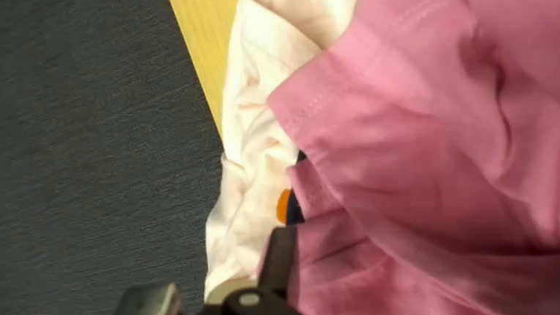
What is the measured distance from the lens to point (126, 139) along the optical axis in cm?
132.7

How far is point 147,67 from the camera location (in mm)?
1253

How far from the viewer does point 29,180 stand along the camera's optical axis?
154.5 centimetres

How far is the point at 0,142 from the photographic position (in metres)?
1.565

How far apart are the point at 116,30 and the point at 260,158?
43.56 inches

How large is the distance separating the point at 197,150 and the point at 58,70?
0.420 meters

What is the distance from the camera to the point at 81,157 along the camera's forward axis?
4.654ft

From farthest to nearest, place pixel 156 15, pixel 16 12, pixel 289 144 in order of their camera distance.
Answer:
1. pixel 16 12
2. pixel 156 15
3. pixel 289 144

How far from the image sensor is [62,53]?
136.6 cm

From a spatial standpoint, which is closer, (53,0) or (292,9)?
(292,9)

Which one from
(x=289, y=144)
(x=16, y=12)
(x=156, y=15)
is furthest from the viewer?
(x=16, y=12)

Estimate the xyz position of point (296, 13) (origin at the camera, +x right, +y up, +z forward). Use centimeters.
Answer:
(0.8, 6.5, 25.1)

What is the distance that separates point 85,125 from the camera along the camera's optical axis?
1385 millimetres

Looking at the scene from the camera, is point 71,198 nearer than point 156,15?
No

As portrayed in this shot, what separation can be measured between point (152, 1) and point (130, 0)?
5.8 cm

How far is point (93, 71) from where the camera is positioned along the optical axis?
1.331 m

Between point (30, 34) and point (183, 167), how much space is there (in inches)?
20.02

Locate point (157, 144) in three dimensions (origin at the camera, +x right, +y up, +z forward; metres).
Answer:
(-0.276, 0.028, 1.286)

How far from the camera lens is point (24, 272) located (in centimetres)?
166.2

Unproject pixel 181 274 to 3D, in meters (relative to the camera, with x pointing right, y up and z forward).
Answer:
(-0.236, -0.285, 1.338)

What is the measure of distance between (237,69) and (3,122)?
1.457 m

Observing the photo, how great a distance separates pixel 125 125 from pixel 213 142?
0.791ft

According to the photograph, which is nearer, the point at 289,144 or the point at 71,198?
the point at 289,144
